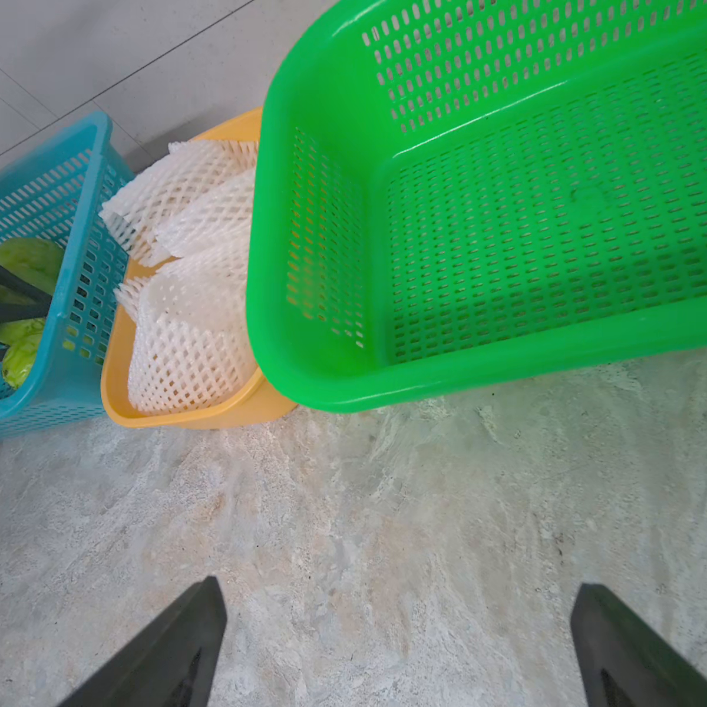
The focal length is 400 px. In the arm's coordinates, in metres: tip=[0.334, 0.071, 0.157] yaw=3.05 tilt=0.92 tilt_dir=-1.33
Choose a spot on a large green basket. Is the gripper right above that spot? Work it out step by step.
Large green basket: at (581, 361)
Where the gripper would land: (501, 573)
Offset right in the picture ≈ 0.052 m
Offset up in the picture ≈ 0.073 m
Picture right, in the arm's axes = (cos(yaw), sin(yaw)) = (cos(3.05), sin(3.05)) = (-0.996, 0.091)
Picture up, in the arm's axes = (-sin(yaw), cos(yaw)) = (-0.091, -0.996)
Move = offset right × picture right + offset up × picture up = 0.052 × (-0.996, 0.091) + 0.073 × (-0.091, -0.996) = (-0.058, -0.068) m
New position = tip + move = (0.334, 0.071) + (-0.058, -0.068) = (0.276, 0.003) m
Length of the move = √((-0.058)² + (-0.068)²) = 0.089 m
Lined up (within 0.02 m)? 0.089 ≥ 0.02, so no
